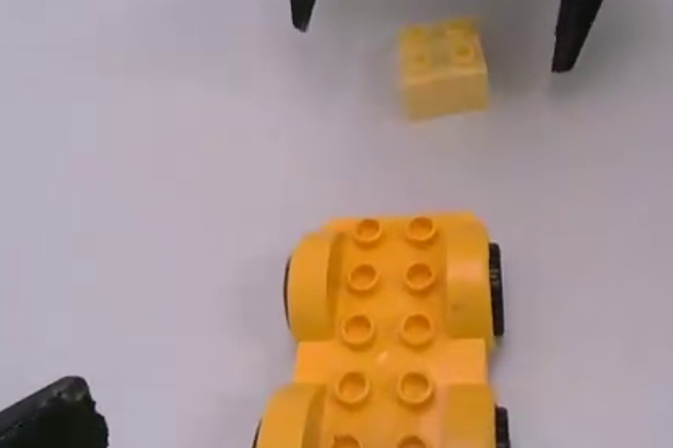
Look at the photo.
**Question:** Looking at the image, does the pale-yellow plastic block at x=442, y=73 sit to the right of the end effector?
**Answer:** Yes.

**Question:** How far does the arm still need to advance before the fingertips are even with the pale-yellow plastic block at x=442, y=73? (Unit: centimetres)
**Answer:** 15.7 cm in the pointing direction.

